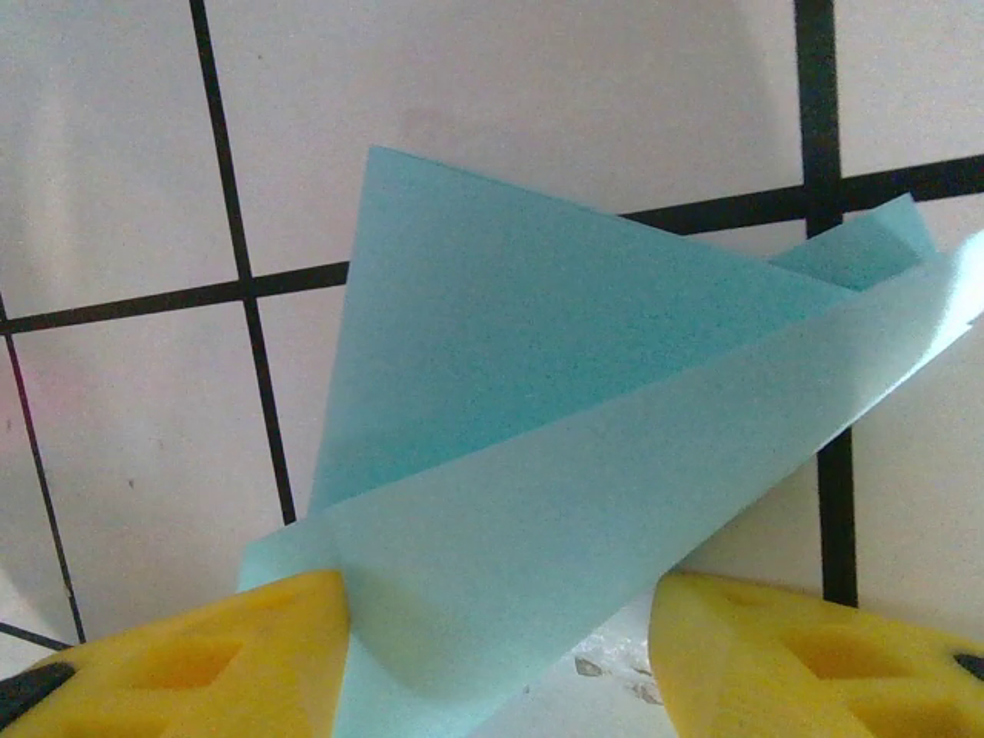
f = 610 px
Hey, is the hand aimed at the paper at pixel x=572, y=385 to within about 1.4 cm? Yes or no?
no
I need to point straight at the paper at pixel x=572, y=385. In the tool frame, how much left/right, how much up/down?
0.9 cm right, 3.3 cm up
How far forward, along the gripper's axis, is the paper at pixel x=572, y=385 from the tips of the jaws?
0.8 cm
